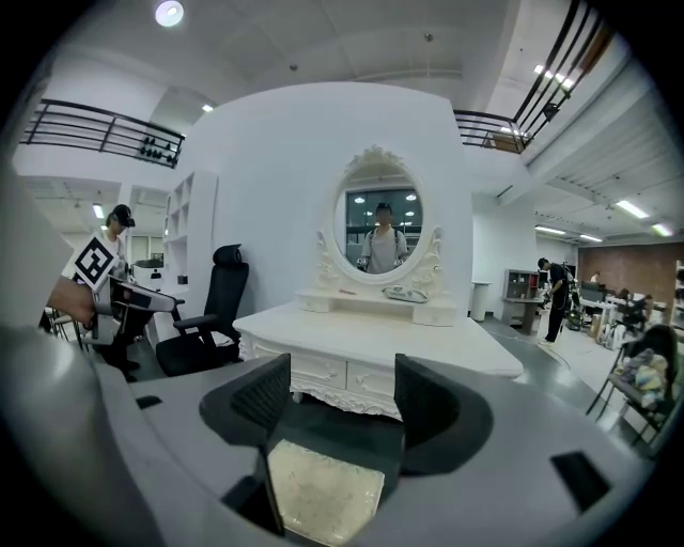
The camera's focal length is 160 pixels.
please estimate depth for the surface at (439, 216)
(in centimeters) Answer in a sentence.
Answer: The z-distance from the camera to the surface at (439, 216) is 63.4 centimeters.
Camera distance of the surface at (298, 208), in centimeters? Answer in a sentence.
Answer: The range from the camera to the surface at (298, 208) is 89.1 centimeters.
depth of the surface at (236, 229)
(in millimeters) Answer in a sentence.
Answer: Relative to the camera, the surface at (236, 229) sits at a depth of 1133 millimeters.
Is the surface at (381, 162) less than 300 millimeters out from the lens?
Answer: Nope
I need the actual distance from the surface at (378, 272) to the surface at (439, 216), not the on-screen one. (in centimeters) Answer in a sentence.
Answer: The distance separating the surface at (378, 272) and the surface at (439, 216) is roughly 38.7 centimeters.
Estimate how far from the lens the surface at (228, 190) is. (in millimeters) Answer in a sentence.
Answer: Along the camera's viewing axis, the surface at (228, 190) is 1161 millimeters out.
